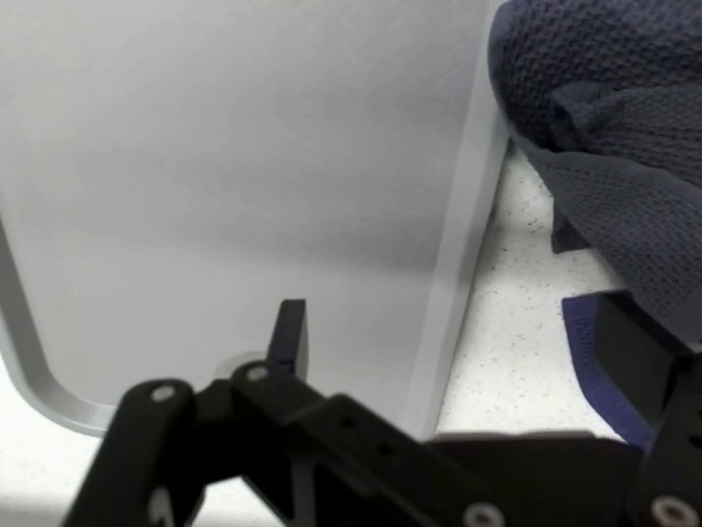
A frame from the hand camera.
Of the grey tray at (229, 182) and pixel (591, 27), the shallower in depth is pixel (591, 27).
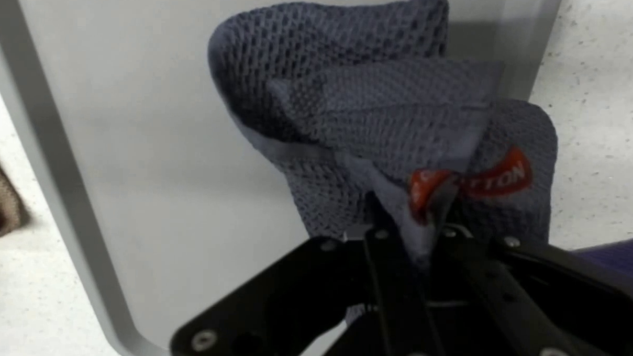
Of the red tag at (501, 175) and the gray tray at (163, 180), the shallower in depth is the red tag.
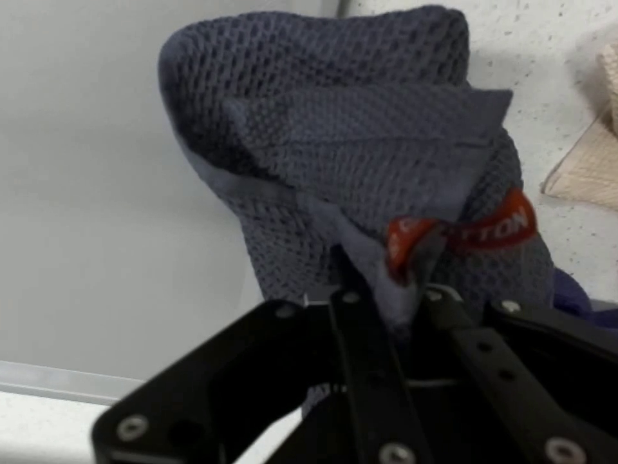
Of pixel (163, 321) and the dark grey knitted cloth at (282, 77), the shallower in depth is the dark grey knitted cloth at (282, 77).
